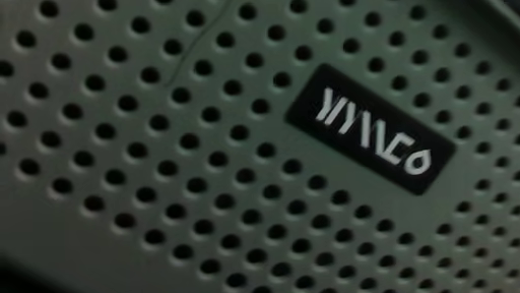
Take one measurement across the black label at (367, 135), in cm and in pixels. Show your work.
True span ≈ 2.0 cm
Endpoints: (353, 159), (388, 103)
Span in the image = √((388 − 353)² + (159 − 103)²) = 66 px
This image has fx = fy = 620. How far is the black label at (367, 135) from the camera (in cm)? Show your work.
Distance from the camera = focal length × true span ÷ span in the image = 620 × 2.0 ÷ 66 = 18.8 cm
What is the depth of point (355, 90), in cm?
18.0
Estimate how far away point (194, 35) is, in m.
0.165
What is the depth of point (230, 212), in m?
0.180
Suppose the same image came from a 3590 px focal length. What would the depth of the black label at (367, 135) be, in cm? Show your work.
Distance from the camera = focal length × true span ÷ span in the image = 3590 × 2.0 ÷ 66 = 108.8 cm
